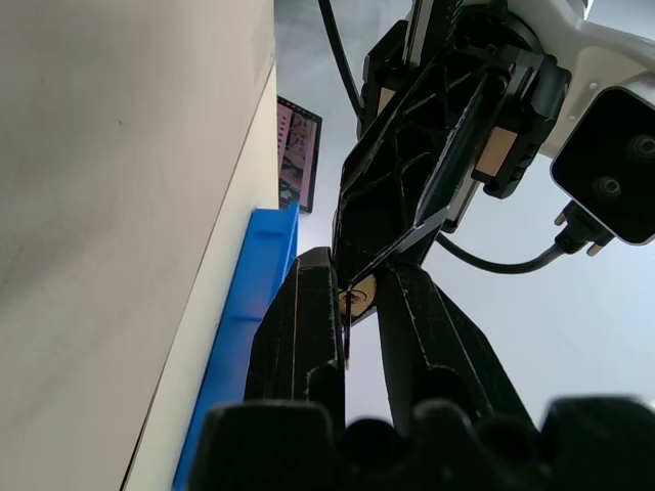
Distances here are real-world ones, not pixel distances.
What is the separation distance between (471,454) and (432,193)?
0.06 metres

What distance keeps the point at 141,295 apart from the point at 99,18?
0.14m

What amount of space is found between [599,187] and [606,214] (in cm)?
1.0

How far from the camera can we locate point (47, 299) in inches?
5.84

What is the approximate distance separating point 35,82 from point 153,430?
24.4 cm

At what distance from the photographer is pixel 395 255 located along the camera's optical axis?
9.0 cm

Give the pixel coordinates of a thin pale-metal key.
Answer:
(347, 320)

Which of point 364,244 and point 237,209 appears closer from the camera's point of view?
point 364,244

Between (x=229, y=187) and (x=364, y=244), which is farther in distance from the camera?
(x=229, y=187)

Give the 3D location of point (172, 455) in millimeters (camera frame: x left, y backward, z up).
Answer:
(127, -338, -180)

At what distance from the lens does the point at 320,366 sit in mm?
61

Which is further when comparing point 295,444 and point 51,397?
point 51,397

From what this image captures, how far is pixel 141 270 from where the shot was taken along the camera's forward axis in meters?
0.23

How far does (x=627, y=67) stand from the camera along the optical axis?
12.4cm

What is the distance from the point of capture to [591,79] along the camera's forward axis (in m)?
0.13

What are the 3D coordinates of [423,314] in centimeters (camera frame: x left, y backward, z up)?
(-1.8, -7.0, -1.2)

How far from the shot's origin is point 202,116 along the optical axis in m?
0.28

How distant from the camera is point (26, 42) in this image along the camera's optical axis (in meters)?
0.12
